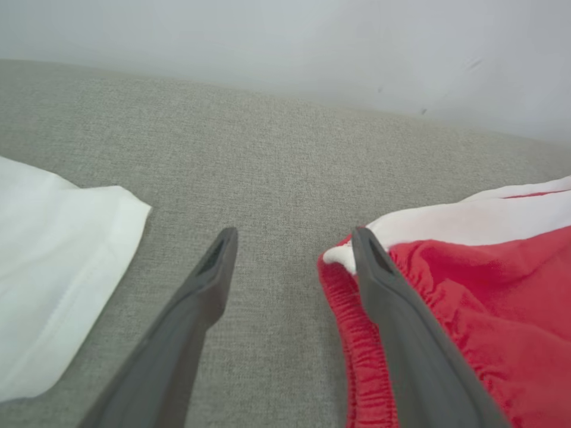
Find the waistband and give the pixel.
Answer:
(353,339)

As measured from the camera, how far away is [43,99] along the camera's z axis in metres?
0.227

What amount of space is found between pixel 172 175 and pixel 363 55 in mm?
294

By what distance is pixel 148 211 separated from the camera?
0.167 meters

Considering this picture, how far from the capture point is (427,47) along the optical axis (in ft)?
1.124

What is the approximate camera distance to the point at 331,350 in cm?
14.5

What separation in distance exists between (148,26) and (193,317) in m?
0.379

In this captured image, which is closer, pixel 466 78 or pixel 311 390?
pixel 311 390

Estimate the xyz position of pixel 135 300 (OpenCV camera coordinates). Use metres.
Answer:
(-0.074, 0.042, 0.144)

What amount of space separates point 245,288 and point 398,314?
97 mm

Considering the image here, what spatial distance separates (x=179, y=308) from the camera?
72mm

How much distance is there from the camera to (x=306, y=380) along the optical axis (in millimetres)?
137

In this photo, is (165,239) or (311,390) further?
(165,239)

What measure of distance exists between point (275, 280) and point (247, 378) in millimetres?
48

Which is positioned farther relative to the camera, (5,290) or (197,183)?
(197,183)

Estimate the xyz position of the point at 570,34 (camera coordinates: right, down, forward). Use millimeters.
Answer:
(347, -219, 321)

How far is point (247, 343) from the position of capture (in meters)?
0.141

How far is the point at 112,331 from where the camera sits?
136 millimetres
